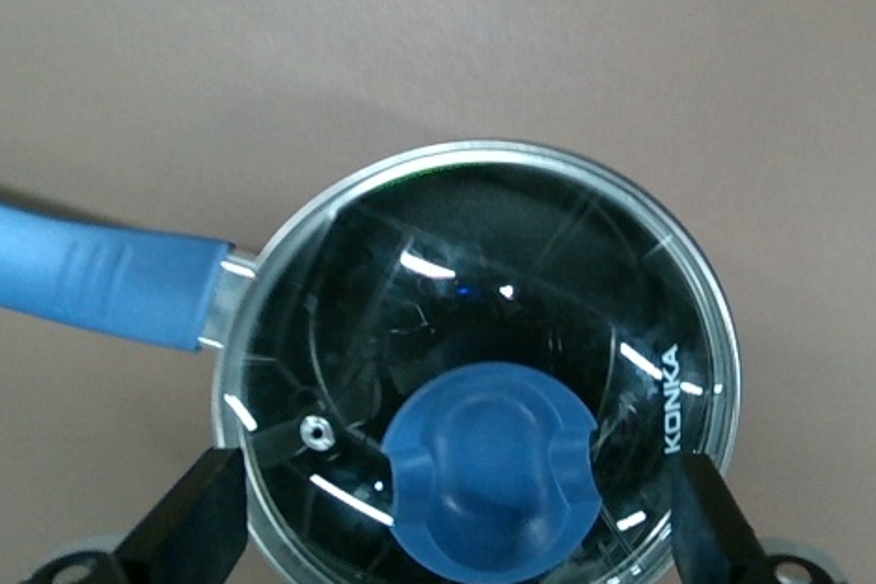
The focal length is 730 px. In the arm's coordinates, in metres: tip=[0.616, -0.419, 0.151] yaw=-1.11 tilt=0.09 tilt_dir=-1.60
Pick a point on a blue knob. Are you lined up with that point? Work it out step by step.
Blue knob: pixel (487, 446)
Where the gripper would land: (459, 417)
Gap right in the image ~ 0.007 m
Gap up in the image ~ -0.009 m
Image right, in the arm's axes = (cos(yaw), sin(yaw)) = (cos(-1.11), sin(-1.11)) = (0.445, -0.896)
Image up, in the arm's axes = (-sin(yaw), cos(yaw)) = (0.896, 0.445)
Move = gap right * image right + gap up * image up = 0.007 * (0.445, -0.896) + (-0.009) * (0.896, 0.445) = (-0.005, -0.010) m
Goal = tip + move = (0.616, -0.419) + (-0.005, -0.010) = (0.611, -0.429) m
Distance to move = sqrt((-0.005)**2 + (-0.010)**2) = 0.011 m
Lined up (within 0.02 m)? 0.011 < 0.02, so yes
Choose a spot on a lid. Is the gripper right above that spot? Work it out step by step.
Lid: pixel (470, 260)
Where the gripper would land: (459, 417)
Gap right in the image ~ 0.006 m
Gap up in the image ~ 0.030 m
Image right, in the arm's axes = (cos(yaw), sin(yaw)) = (cos(-1.11), sin(-1.11)) = (0.445, -0.896)
Image up, in the arm's axes = (-sin(yaw), cos(yaw)) = (0.896, 0.445)
Move = gap right * image right + gap up * image up = 0.006 * (0.445, -0.896) + 0.030 * (0.896, 0.445) = (0.030, 0.008) m
Goal = tip + move = (0.616, -0.419) + (0.030, 0.008) = (0.646, -0.411) m
Distance to move = sqrt(0.030**2 + 0.008**2) = 0.031 m
Lined up (within 0.02 m)? 0.031 >= 0.02, so no
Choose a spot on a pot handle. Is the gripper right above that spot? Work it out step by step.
Pot handle: pixel (125, 282)
Where the gripper would land: (459, 417)
Gap right in the image ~ -0.105 m
Gap up in the image ~ 0.027 m
Image right, in the arm's axes = (cos(yaw), sin(yaw)) = (cos(-1.11), sin(-1.11)) = (0.445, -0.896)
Image up, in the arm's axes = (-sin(yaw), cos(yaw)) = (0.896, 0.445)
Move = gap right * image right + gap up * image up = -0.105 * (0.445, -0.896) + 0.027 * (0.896, 0.445) = (-0.023, 0.106) m
Goal = tip + move = (0.616, -0.419) + (-0.023, 0.106) = (0.593, -0.313) m
Distance to move = sqrt((-0.023)**2 + 0.106**2) = 0.108 m
Lined up (within 0.02 m)? 0.108 >= 0.02, so no
